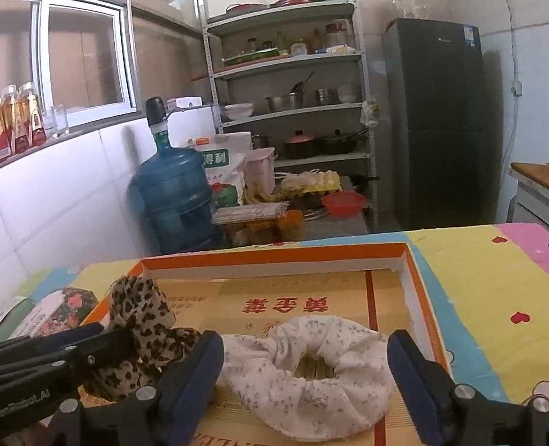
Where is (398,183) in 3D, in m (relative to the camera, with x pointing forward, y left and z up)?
(1.976, -0.901, 0.312)

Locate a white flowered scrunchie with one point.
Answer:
(311, 379)

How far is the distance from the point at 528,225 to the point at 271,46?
2.131 meters

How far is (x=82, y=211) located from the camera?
0.723 m

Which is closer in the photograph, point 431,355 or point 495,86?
point 431,355

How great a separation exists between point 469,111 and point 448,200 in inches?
25.09

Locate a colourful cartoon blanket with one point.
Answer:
(522, 351)

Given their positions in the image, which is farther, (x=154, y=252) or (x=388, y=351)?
(x=154, y=252)

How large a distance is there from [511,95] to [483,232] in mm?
1767

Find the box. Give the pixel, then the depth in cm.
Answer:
(273, 262), 28.8 cm

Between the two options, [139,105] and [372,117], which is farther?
[372,117]

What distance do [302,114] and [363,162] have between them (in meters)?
0.579

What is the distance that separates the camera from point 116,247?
856 millimetres

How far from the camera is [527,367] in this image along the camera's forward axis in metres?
0.123

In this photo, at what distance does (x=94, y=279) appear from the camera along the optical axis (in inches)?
15.31

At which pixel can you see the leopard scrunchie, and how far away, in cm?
(142, 309), 16.2 cm

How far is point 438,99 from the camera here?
143.4cm

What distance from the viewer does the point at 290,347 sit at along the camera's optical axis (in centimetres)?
16.7

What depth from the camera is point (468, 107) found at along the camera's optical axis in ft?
4.623

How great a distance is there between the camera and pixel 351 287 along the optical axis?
25.3 centimetres

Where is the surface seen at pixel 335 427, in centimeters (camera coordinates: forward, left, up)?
(12.6, -3.1, -11.1)
